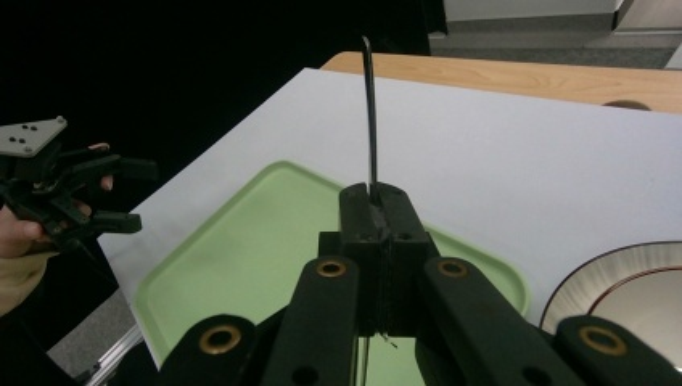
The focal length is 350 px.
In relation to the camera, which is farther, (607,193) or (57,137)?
(57,137)

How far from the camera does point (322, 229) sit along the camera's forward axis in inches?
15.69

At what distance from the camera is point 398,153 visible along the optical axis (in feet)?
1.441

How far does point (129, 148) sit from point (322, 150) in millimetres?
746

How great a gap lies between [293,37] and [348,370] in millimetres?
1256

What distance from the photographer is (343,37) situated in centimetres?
130.0

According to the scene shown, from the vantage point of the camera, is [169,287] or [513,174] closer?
[513,174]

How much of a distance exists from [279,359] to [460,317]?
0.100 feet

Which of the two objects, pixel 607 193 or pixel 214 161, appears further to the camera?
pixel 214 161

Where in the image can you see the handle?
[370,113]

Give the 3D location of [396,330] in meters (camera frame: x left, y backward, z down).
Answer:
(-0.014, -0.083, 0.032)

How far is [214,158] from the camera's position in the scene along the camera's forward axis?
60.7cm

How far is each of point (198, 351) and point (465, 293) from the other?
0.047 m

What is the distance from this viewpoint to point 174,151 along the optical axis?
1.061 metres

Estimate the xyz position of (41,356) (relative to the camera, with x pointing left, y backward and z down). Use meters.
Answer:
(0.423, -0.492, 0.230)

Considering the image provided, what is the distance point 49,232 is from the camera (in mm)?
327

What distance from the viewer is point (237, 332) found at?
57 millimetres

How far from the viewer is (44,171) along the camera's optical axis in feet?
1.119
